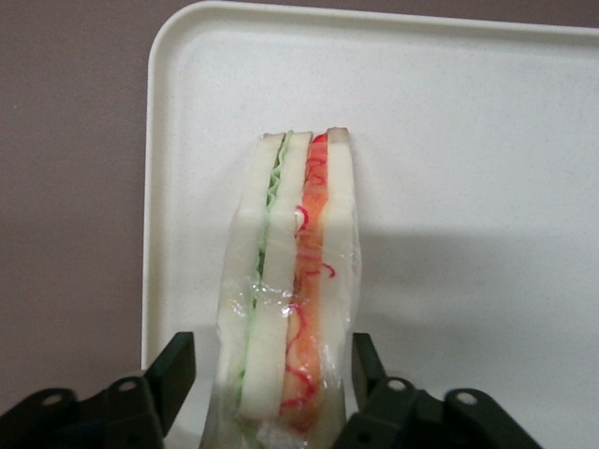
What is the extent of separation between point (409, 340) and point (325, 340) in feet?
0.355

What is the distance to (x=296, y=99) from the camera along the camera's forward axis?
19.5 centimetres

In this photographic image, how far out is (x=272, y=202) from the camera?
15.2 cm

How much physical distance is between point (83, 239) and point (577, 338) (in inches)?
11.54

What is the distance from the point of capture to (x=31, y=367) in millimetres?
227

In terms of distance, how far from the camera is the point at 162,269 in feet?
0.685

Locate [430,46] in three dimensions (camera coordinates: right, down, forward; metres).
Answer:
(0.068, -0.096, 0.189)

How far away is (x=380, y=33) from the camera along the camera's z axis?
0.618 ft

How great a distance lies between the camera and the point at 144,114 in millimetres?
202

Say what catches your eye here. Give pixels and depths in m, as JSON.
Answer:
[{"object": "sandwich", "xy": [291, 281], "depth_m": 0.134}, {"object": "tray", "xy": [467, 140], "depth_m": 0.195}]

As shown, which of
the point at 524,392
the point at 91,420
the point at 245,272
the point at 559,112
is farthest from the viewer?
the point at 524,392

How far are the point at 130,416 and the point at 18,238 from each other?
0.181 metres

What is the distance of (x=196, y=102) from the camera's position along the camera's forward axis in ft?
0.645

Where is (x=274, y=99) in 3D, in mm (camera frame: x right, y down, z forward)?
(-15, -70, 195)

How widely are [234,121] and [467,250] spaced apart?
0.485ft

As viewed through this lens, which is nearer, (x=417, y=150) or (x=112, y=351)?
(x=417, y=150)

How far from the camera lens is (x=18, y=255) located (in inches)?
8.54

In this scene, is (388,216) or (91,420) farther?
(388,216)
